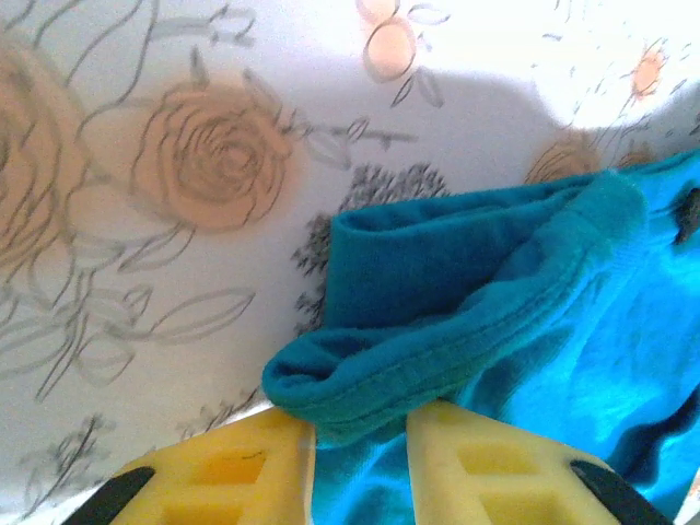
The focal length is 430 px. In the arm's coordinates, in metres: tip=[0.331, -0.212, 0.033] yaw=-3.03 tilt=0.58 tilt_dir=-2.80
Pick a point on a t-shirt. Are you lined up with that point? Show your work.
T-shirt: pixel (459, 317)
Going straight down, the gripper lands at: (361, 419)
Gap right in the picture ≈ 0.016 m
Gap up in the picture ≈ 0.024 m
Picture right, in the arm's axes = (cos(yaw), sin(yaw)) = (cos(-3.03), sin(-3.03)) = (-0.994, -0.111)
Picture up, in the arm's axes = (-sin(yaw), cos(yaw)) = (0.111, -0.994)
Move = gap right * picture right + gap up * picture up = 0.016 * (-0.994, -0.111) + 0.024 * (0.111, -0.994) = (-0.013, -0.026) m
Target = tip + move = (0.331, -0.212) + (-0.013, -0.026) = (0.318, -0.238) m
Length of the move = sqrt((-0.013)^2 + (-0.026)^2) = 0.029 m
Lined up (within 0.02 m)? 0.029 >= 0.02, so no
